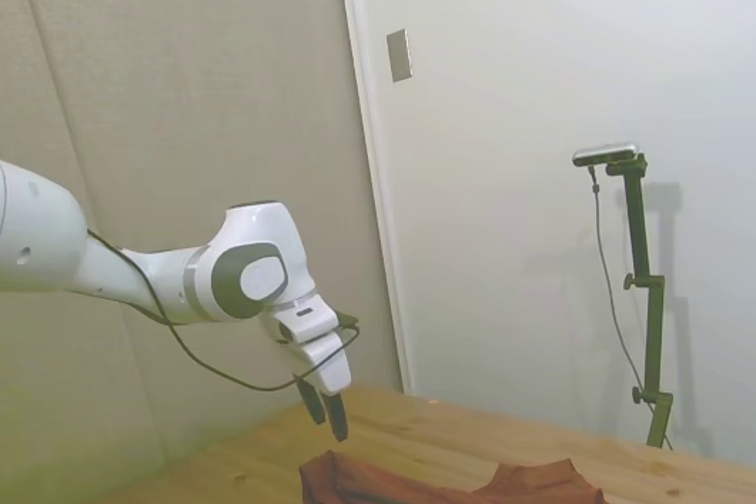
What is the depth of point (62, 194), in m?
0.481
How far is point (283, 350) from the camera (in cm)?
83.1
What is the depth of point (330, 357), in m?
0.716
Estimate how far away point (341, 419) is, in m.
0.800
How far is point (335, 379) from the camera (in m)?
0.722
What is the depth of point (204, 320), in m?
0.674
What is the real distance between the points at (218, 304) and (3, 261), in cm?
21.7
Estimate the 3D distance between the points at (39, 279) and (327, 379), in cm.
33.3
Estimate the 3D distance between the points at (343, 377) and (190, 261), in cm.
23.1
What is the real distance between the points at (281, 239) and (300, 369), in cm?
19.0
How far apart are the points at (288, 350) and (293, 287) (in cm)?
11.7
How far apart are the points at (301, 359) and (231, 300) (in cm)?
15.8
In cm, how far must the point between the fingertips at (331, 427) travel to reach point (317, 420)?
3.4
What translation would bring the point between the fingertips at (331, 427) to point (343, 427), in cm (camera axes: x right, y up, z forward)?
2.3, 0.7, -3.8
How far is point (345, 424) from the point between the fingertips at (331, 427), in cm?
4.7
